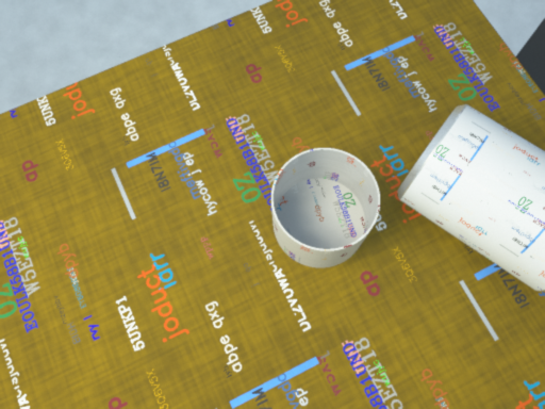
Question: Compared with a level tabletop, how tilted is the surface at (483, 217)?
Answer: 53 deg

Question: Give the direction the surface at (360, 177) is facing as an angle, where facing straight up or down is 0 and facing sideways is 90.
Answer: 90 deg

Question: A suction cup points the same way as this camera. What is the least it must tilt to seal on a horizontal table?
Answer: 18 deg

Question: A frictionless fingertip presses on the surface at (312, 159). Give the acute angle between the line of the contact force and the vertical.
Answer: 90 deg

